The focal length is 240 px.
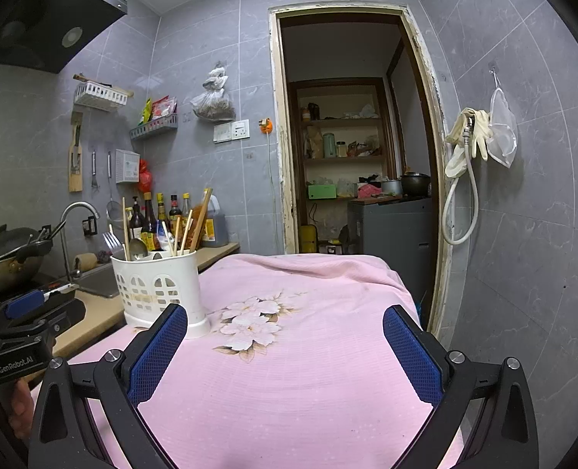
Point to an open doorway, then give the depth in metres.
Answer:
(353, 154), 2.130 metres

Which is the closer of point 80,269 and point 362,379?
point 362,379

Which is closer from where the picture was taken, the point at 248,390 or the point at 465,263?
the point at 248,390

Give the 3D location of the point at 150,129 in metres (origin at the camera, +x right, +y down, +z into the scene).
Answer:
(-0.665, -0.513, 0.919)

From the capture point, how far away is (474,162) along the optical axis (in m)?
0.73

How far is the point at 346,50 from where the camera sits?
1.71 m

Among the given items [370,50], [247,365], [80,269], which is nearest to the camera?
[247,365]

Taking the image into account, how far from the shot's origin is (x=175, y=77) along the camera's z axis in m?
0.96

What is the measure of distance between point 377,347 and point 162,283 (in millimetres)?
307

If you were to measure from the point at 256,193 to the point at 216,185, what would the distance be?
195 millimetres

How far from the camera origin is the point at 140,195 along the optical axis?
3.410 feet

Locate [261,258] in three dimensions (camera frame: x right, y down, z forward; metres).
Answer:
(-0.073, 0.064, 0.634)

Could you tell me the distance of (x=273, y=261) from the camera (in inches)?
23.97

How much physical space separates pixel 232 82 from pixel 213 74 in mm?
104

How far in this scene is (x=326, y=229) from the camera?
2.26 m

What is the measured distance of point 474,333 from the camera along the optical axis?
723 mm

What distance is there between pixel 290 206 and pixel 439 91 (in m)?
0.91

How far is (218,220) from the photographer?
3.180ft
